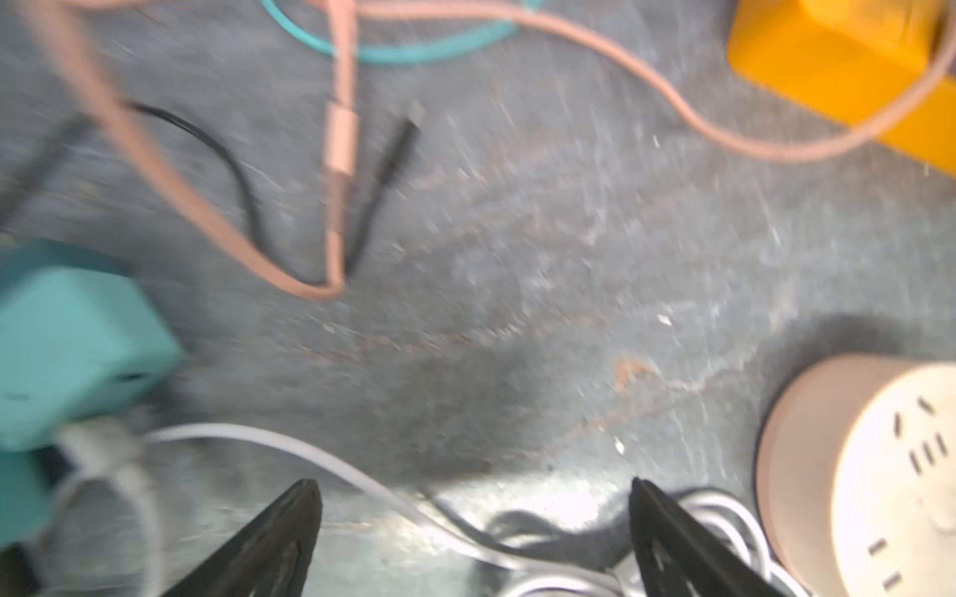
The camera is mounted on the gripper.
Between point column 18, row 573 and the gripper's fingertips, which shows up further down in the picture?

point column 18, row 573

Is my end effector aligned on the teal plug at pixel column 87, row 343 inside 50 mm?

no

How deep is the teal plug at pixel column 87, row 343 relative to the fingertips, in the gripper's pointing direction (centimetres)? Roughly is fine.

2 cm

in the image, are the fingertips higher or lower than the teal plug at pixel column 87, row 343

lower

